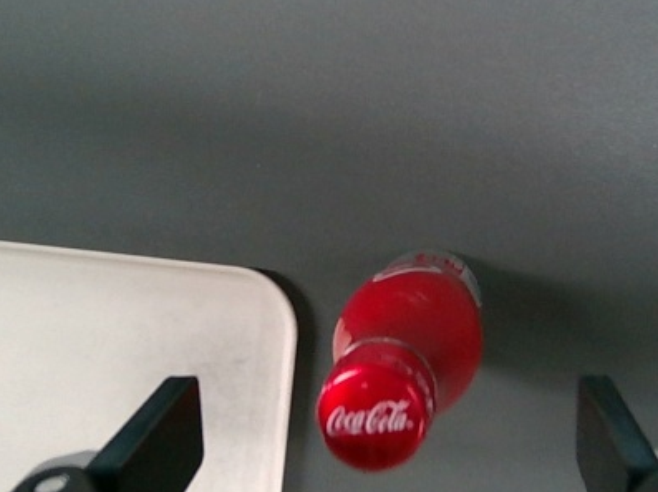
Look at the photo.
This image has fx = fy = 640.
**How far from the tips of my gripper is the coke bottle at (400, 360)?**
approx. 1.8 cm

